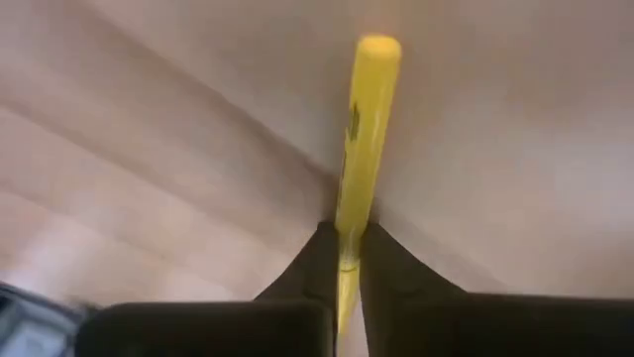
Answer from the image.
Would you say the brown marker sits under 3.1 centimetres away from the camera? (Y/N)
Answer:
Not in the image.
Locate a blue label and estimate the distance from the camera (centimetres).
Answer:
Not visible.
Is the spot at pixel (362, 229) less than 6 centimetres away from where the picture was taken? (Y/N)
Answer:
N.
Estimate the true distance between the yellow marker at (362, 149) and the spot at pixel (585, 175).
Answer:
Approximately 5.6 centimetres.
